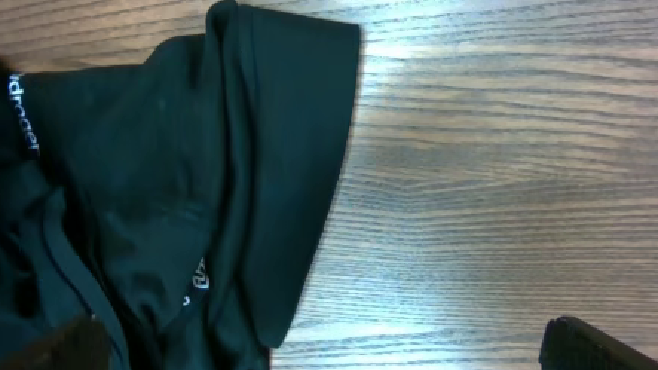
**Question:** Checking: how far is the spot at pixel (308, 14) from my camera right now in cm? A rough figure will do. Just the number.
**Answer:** 26

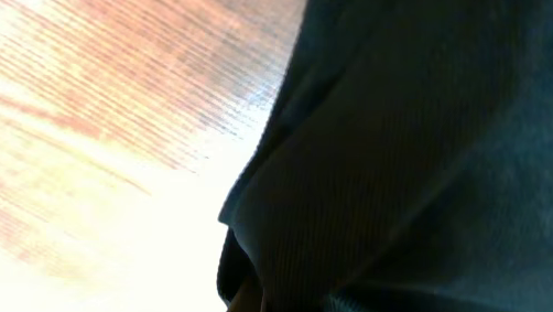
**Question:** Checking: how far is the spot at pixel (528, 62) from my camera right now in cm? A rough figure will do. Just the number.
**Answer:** 10

